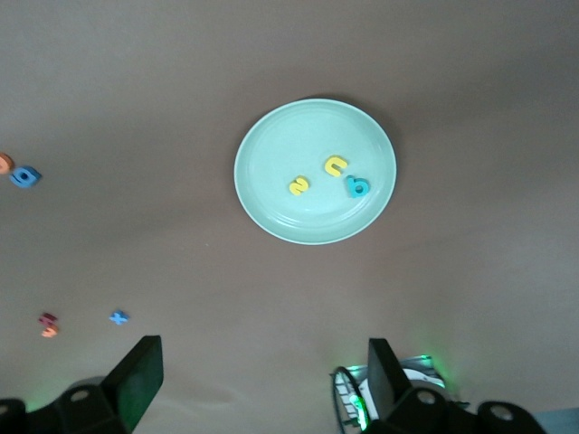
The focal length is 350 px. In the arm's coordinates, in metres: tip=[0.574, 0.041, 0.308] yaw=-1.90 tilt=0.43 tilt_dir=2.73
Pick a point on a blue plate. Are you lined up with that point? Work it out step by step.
Blue plate: pixel (290, 144)
Going straight down, the gripper lands at: (288, 136)
Offset right in the picture: about 0.003 m
Offset up in the picture: about -0.009 m
Picture right, in the arm's axes = (cos(yaw), sin(yaw)) = (cos(-1.90), sin(-1.90)) = (-0.323, -0.946)
Picture up, in the arm's axes = (-sin(yaw), cos(yaw)) = (0.946, -0.323)
Move = offset right * picture right + offset up * picture up = 0.003 * (-0.323, -0.946) + (-0.009) * (0.946, -0.323) = (-0.009, 0.000) m
Goal = tip + move = (0.574, 0.041) + (-0.009, 0.000) = (0.565, 0.041) m
Length of the move = sqrt((-0.009)^2 + 0.000^2) = 0.009 m
Lined up (within 0.02 m)? 0.009 < 0.02, so yes
